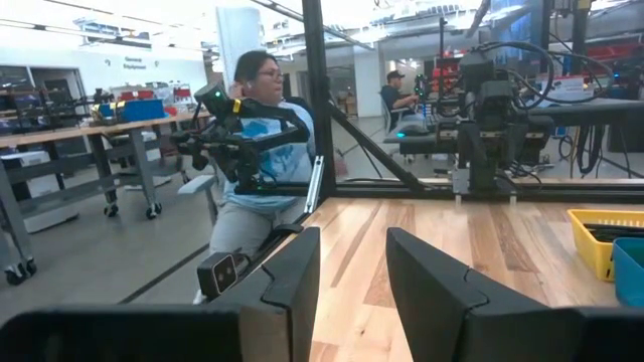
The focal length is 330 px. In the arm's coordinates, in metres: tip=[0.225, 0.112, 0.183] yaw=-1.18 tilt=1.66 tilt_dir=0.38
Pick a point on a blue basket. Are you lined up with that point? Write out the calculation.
Blue basket: at (627, 264)
Where the gripper would land, going straight down: below the image
Error right in the image ≈ 0.297 m
Error up in the image ≈ 0.202 m
Image right, in the arm's axes = (cos(yaw), sin(yaw)) = (cos(-1.18), sin(-1.18)) = (0.381, -0.925)
Image up, in the arm's axes = (-sin(yaw), cos(yaw)) = (0.925, 0.381)
Move = error right × image right + error up × image up = 0.297 × (0.381, -0.925) + 0.202 × (0.925, 0.381) = (0.300, -0.198) m
Goal = tip + move = (0.225, 0.112) + (0.300, -0.198) = (0.525, -0.086) m
Length of the move = √(0.300² + (-0.198)²) = 0.359 m
Lined up (within 0.02 m)? 0.359 ≥ 0.02, so no
